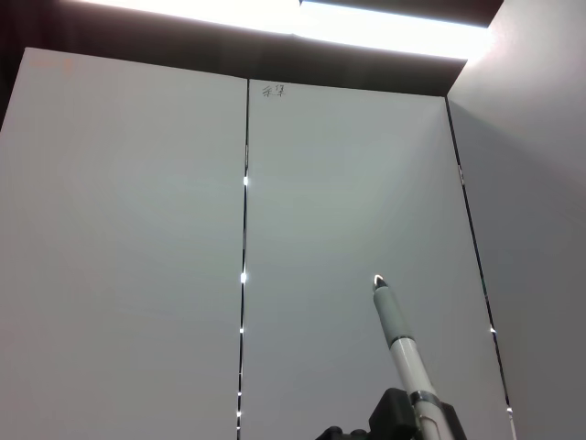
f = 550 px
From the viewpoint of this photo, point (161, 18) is 285 centimetres away.
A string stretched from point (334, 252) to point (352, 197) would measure 12 centimetres.
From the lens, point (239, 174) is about 96 centimetres away.
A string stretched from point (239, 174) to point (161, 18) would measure 219 centimetres.
